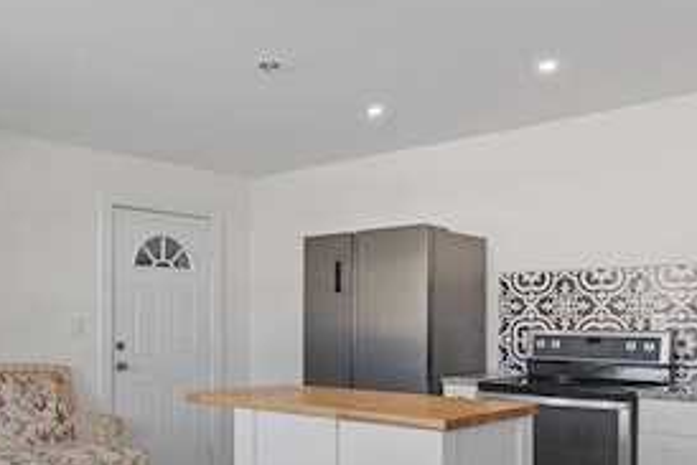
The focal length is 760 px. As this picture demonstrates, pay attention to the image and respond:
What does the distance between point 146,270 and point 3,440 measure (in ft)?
5.16

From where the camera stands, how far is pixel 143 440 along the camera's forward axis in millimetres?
4984

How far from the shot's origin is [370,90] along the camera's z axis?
12.7 feet

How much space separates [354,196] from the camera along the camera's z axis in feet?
17.8

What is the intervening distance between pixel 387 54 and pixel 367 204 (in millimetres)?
2050

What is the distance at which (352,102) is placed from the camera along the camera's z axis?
160 inches

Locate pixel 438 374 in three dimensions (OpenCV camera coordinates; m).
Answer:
(0.49, 0.80, 4.22)

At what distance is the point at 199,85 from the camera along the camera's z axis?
12.1 ft

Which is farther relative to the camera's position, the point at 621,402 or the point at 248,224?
the point at 248,224

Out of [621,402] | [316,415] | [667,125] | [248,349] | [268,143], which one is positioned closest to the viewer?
[316,415]

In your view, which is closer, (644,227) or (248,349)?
(644,227)

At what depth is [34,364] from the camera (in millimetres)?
4439

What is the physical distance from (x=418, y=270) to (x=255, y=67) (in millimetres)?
1473

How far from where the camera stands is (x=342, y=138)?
15.9ft

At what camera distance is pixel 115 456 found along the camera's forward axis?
3919 mm

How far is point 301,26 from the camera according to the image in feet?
9.97

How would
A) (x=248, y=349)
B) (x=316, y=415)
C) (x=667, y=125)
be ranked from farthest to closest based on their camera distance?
1. (x=248, y=349)
2. (x=667, y=125)
3. (x=316, y=415)

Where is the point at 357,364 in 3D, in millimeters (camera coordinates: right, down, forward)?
(41, 805, 4524)

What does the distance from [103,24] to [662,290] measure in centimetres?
298

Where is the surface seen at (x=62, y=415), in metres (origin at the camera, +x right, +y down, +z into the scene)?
(-1.75, 1.12, 4.35)

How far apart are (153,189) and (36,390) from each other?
1667mm

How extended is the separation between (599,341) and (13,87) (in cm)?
324

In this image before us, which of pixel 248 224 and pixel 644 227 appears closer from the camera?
pixel 644 227
